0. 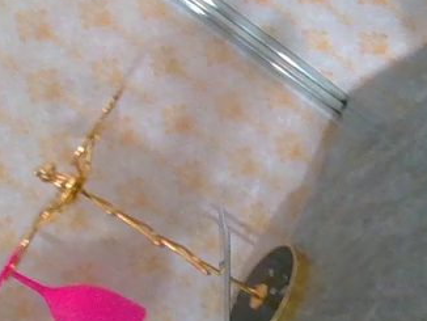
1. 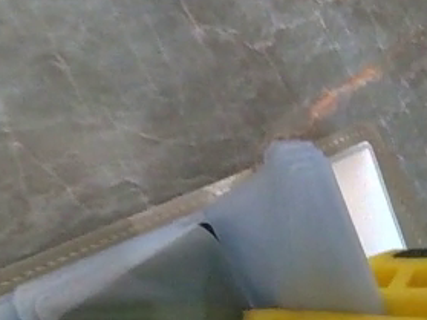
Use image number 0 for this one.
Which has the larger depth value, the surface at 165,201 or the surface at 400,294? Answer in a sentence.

The surface at 165,201 lies farther out.

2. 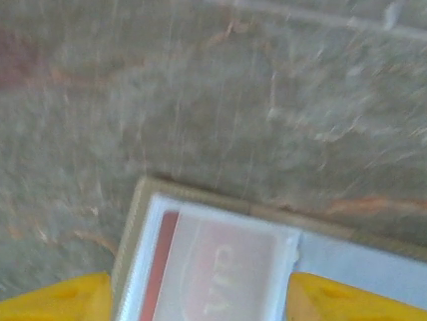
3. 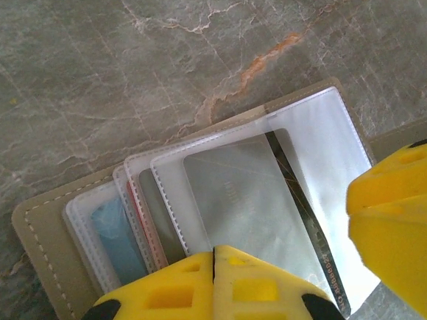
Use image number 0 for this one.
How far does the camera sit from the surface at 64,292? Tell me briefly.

Close to 59.6 cm.

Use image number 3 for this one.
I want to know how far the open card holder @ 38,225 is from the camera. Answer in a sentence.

It's roughly 8.5 cm from the lens.

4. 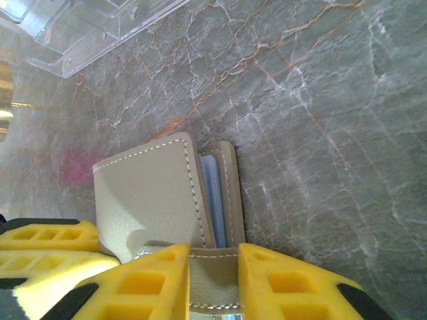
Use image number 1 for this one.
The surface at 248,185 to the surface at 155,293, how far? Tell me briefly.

About 3.3 cm, straight-line.

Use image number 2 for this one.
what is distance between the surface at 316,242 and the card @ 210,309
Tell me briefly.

Straight line: 5.3 cm.

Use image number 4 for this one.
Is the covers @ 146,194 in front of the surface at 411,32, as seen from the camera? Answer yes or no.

no

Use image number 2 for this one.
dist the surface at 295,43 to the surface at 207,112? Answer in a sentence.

The distance is about 5.3 cm.

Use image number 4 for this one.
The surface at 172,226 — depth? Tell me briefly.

9.8 cm.

